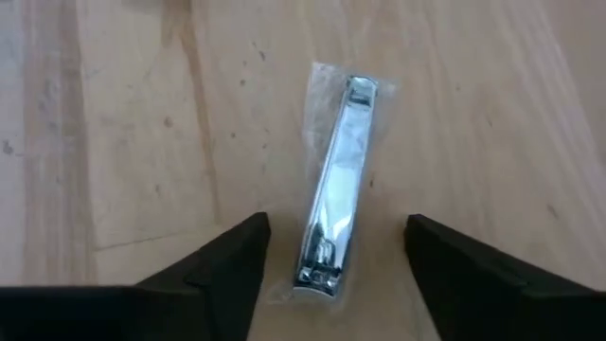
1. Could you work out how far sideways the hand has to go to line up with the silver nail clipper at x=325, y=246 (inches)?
0.2 to the left
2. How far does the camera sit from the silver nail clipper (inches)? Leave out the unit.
3.3
